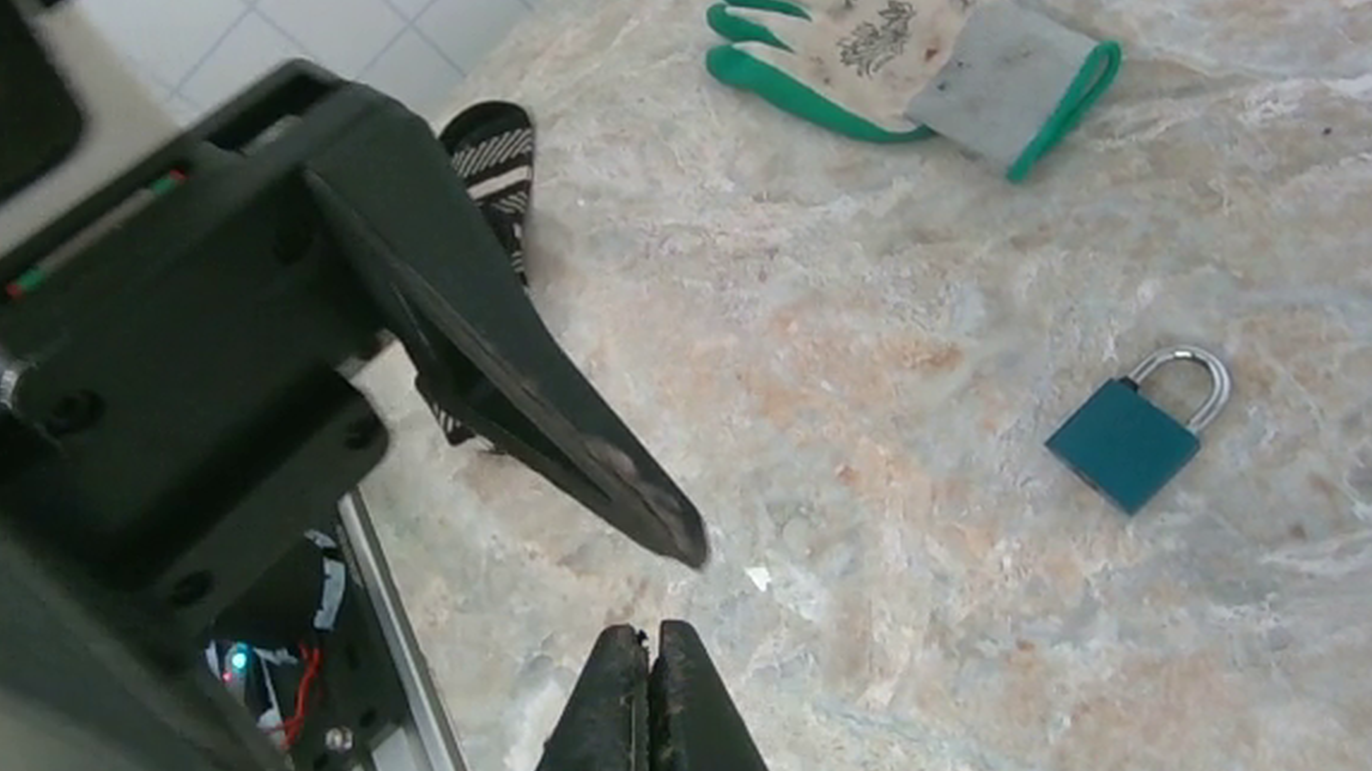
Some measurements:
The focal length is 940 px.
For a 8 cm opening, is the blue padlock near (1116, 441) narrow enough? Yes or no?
Yes.
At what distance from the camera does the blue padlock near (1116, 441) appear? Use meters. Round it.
0.33 m.
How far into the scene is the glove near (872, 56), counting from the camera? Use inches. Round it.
18 in.
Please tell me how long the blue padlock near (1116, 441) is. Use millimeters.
64 mm.
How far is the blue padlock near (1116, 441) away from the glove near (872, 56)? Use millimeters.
222 mm.
